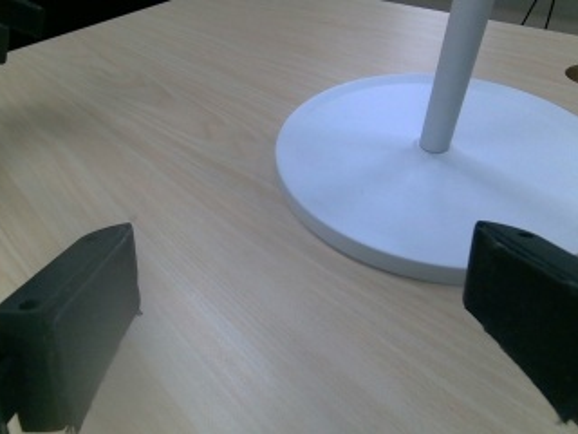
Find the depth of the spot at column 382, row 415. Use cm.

15.3 cm

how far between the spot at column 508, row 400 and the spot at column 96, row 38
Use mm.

557 mm

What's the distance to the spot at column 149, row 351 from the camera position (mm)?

175 mm

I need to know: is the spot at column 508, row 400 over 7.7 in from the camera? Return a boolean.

False

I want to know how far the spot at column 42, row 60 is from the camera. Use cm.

44.8 cm

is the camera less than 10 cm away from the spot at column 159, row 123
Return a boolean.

False

